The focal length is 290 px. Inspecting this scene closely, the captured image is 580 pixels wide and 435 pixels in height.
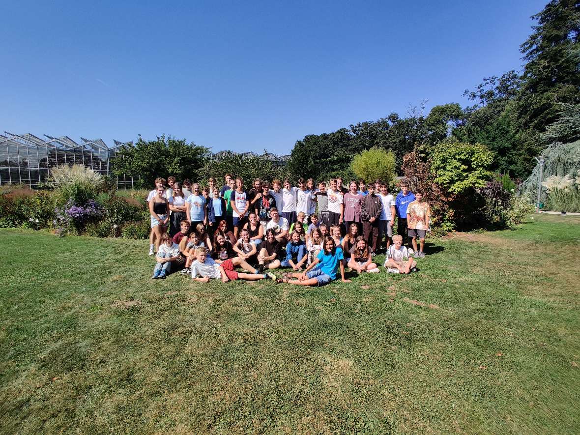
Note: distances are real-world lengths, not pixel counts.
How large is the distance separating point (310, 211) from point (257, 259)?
6.26 ft

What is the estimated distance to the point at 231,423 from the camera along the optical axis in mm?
2273

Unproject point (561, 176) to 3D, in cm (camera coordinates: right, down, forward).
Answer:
(1583, -241, 1662)

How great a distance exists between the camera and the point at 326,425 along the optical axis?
7.39 ft

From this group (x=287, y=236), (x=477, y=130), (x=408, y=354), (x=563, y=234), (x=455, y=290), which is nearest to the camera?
(x=408, y=354)

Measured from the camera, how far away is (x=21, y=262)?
6.44 meters

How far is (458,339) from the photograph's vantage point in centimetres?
338

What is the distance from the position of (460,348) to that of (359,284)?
2.04 metres

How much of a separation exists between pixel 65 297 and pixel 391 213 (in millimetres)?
6540

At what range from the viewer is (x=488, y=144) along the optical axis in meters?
22.2

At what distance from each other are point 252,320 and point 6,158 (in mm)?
25711

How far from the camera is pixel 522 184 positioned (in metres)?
18.2

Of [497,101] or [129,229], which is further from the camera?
[497,101]

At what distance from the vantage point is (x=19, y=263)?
20.9ft

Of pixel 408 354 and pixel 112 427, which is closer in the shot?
pixel 112 427

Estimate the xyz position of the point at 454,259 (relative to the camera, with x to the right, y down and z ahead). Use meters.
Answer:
(3.77, 0.97, 6.53)

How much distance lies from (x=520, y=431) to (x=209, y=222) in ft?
19.8

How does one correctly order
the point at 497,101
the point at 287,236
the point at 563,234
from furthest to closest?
the point at 497,101 → the point at 563,234 → the point at 287,236

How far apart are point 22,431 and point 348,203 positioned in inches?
234

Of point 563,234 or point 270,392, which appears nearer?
point 270,392

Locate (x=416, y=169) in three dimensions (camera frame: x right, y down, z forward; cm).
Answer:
(444, -170, 1005)

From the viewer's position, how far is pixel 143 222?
9.60 metres

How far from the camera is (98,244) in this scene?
838 centimetres
